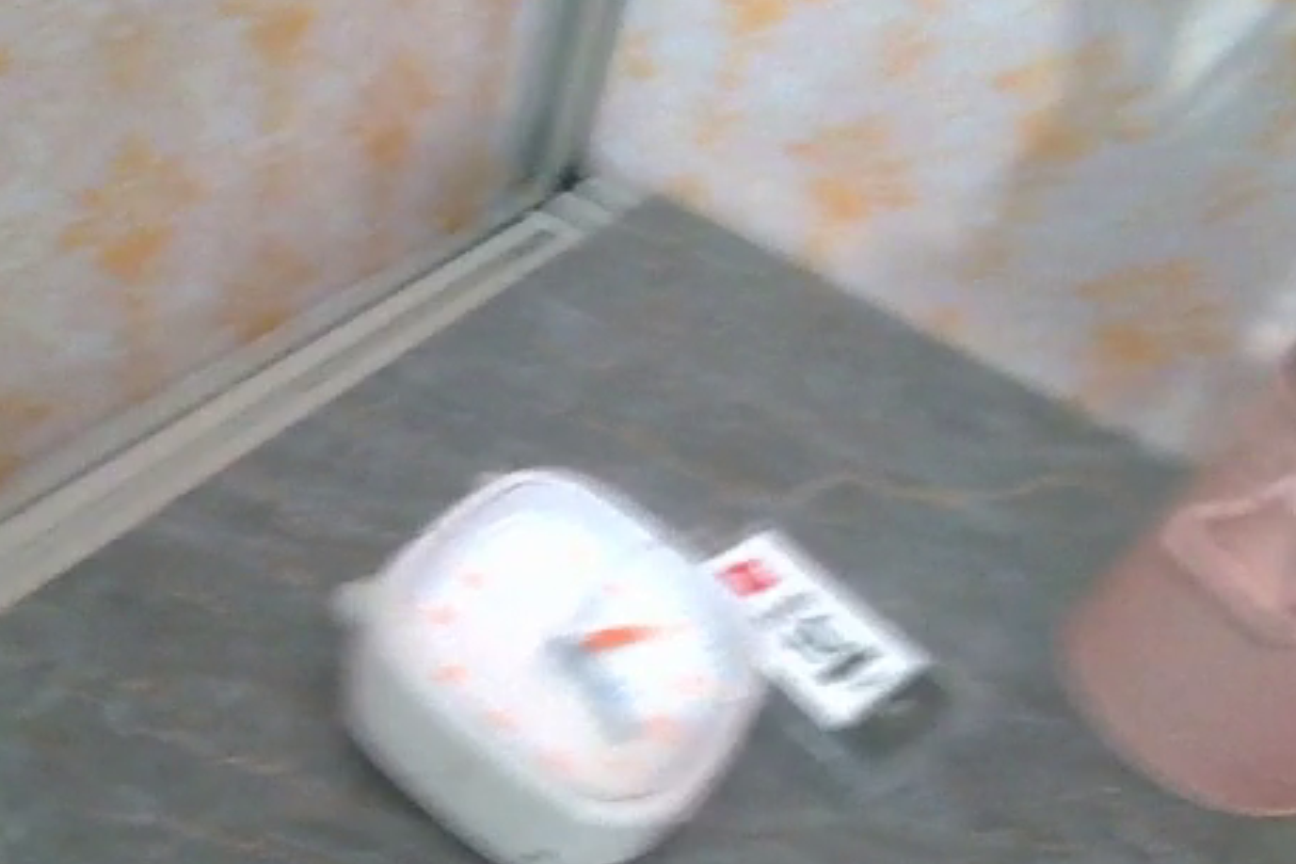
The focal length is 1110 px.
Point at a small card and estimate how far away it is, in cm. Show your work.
Location: (817, 636)
Opposite edges: (714, 557), (894, 707)
Span in pixels = √((894 − 714)² + (707 − 557)²) = 234 px
Physical span ≈ 7.0 cm
Distance from the camera = focal length × physical span / span in pixels = 1110 × 7.0 / 234 = 33.2 cm
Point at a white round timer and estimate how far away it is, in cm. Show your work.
Location: (549, 673)
Opposite edges: (413, 539), (691, 816)
Span in pixels = √((691 − 413)² + (816 − 539)²) = 392 px
Physical span ≈ 9.4 cm
Distance from the camera = focal length × physical span / span in pixels = 1110 × 9.4 / 392 = 26.6 cm
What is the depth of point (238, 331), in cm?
45.2
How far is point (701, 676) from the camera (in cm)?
28.4
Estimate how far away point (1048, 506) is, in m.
0.426
